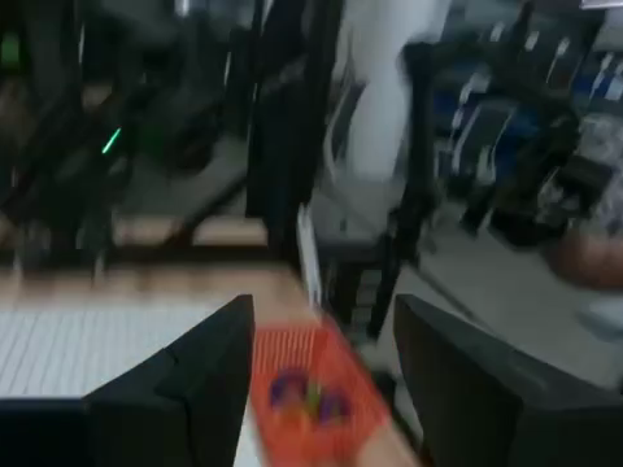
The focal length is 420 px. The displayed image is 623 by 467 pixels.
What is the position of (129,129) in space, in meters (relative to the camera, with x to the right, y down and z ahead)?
(-0.197, -0.113, 0.444)

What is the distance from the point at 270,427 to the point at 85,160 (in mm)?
347

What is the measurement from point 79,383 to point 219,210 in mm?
432

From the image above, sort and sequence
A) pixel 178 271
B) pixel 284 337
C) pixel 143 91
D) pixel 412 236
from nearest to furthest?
pixel 143 91, pixel 284 337, pixel 178 271, pixel 412 236

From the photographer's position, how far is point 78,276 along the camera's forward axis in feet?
1.980

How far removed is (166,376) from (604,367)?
2.735m

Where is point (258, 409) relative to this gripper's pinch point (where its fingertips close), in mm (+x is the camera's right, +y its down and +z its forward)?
(-58, 157, 309)

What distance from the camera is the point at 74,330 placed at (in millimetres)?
305

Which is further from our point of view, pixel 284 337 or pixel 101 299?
pixel 101 299

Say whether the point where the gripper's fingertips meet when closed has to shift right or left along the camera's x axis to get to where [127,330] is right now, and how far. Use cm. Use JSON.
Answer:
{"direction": "left", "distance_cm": 14.7}

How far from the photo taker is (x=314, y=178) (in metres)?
0.693

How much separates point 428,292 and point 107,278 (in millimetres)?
2338

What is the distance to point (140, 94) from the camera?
437 mm

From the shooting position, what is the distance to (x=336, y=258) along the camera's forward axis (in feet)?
2.571

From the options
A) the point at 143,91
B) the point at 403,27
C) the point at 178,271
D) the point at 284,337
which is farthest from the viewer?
the point at 403,27

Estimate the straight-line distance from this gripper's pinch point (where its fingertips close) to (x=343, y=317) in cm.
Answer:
74.1

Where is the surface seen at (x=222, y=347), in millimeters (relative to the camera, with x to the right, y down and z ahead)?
(-16, 20, 74)

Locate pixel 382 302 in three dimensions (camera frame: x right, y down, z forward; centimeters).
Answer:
(14.0, 13.9, 84.7)

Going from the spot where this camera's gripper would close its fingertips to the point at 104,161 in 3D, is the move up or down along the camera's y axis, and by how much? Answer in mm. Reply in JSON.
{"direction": "up", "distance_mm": 102}

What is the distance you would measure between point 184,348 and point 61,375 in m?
0.247

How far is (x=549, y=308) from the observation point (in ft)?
8.958

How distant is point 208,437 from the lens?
0.065 meters

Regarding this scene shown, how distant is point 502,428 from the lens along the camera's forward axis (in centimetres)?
6.3

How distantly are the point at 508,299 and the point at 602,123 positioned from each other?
1.458 metres

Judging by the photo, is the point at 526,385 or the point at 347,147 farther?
the point at 347,147

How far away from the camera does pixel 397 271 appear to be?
2.718 ft

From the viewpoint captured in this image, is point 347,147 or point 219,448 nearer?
point 219,448
